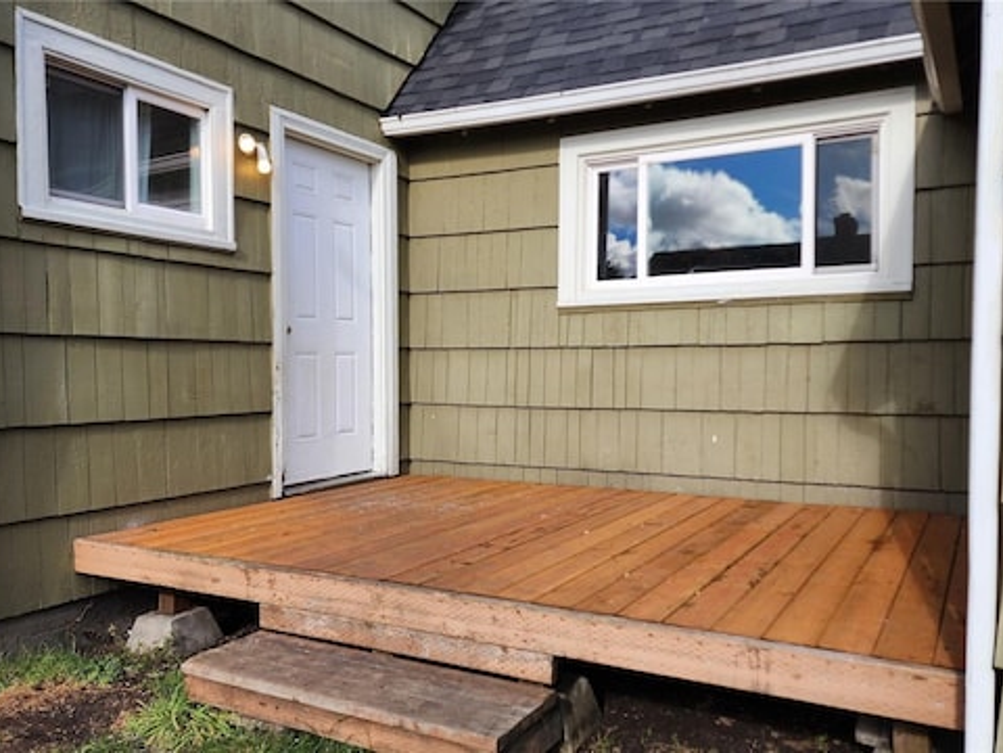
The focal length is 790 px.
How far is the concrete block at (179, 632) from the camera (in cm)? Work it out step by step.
Edges: (125, 643), (223, 633)
True span ≈ 37.0 cm
Apparent span = √((223 - 125)² + (643 - 633)²) = 99 px
Depth = focal length × true span / apparent span = 790 × 37.0 / 99 = 295.3 cm
